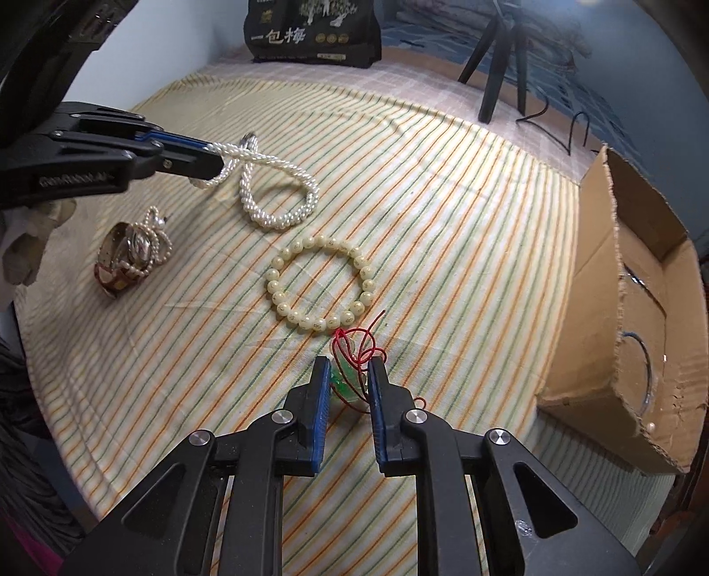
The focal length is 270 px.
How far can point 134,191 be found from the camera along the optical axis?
200 millimetres

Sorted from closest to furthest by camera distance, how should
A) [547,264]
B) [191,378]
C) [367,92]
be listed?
[191,378] → [547,264] → [367,92]

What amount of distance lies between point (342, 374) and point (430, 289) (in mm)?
68

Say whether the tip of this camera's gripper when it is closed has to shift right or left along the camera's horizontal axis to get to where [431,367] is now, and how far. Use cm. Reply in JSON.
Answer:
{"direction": "right", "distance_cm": 4.2}

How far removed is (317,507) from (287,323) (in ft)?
0.331

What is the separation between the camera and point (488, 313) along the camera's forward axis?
0.474 ft

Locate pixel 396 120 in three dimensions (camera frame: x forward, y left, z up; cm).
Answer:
(22.2, -4.7, 16.7)

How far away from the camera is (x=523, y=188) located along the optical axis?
18.9cm

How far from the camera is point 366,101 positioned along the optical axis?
0.796 feet

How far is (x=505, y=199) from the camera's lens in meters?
0.183

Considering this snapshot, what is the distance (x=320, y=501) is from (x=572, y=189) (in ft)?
1.105

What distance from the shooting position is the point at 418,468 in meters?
0.063

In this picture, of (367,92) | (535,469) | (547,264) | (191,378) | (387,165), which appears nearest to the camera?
(535,469)

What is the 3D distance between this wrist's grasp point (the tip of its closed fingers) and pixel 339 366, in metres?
0.006

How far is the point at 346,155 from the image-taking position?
20.0cm

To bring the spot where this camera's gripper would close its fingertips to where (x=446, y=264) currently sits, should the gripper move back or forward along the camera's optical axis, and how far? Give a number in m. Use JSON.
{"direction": "forward", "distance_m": 0.028}

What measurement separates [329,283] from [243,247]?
0.063 m

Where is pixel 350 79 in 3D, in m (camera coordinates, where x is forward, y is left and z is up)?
(0.276, -0.003, 0.283)

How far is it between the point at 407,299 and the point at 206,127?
0.282 m

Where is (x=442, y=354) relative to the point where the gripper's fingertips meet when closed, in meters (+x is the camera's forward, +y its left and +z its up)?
(0.007, -0.048, 0.005)

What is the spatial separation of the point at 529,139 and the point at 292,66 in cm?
35.6

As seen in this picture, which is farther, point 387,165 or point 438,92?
point 438,92

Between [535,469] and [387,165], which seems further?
[387,165]

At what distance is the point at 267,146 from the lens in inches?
8.28

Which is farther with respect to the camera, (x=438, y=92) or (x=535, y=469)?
(x=438, y=92)

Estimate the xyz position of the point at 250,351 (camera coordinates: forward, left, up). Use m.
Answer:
(0.139, 0.053, -0.031)

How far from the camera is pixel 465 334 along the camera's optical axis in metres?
0.140
